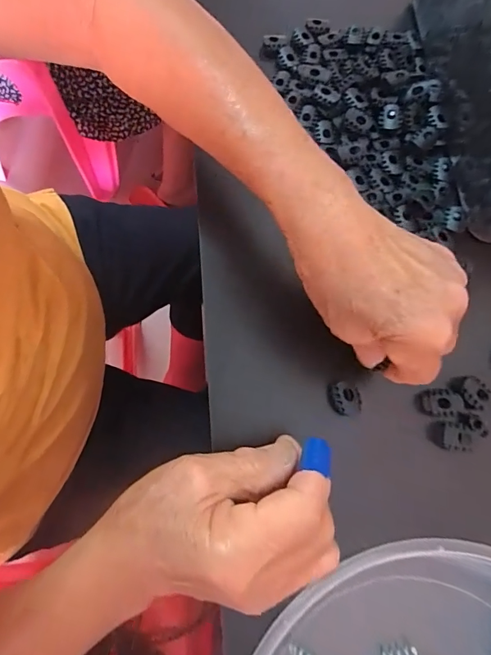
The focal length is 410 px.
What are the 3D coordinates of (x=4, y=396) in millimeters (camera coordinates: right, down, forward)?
(-166, 44, 266)

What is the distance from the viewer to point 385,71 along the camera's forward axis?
32.6 centimetres

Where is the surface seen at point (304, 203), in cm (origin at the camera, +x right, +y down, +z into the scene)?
(2.7, -6.5, 20.6)

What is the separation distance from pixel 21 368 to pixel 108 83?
2.265 feet

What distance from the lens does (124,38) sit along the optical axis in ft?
0.64

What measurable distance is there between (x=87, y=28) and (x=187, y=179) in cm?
88.1

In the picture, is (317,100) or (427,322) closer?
(427,322)

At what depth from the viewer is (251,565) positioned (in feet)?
0.65

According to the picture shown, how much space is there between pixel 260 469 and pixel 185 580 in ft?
0.20

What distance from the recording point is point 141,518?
0.22m

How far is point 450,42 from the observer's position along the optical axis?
0.34 m

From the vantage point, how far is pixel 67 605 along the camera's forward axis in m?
0.22

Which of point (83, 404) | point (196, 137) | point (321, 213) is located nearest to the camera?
point (321, 213)

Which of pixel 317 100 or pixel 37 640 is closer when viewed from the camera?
pixel 37 640

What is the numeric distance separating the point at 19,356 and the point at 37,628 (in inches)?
5.91

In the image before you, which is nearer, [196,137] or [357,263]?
[357,263]

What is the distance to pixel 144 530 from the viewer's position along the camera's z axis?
21.2 centimetres

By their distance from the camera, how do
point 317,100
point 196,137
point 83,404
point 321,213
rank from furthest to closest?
point 83,404
point 317,100
point 196,137
point 321,213

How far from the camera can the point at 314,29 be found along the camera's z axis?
0.34 metres

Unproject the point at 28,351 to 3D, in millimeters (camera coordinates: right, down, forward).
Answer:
(-159, 15, 281)

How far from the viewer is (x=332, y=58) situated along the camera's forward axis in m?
0.34

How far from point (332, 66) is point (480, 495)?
0.34 metres

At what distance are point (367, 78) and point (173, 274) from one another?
33.6cm
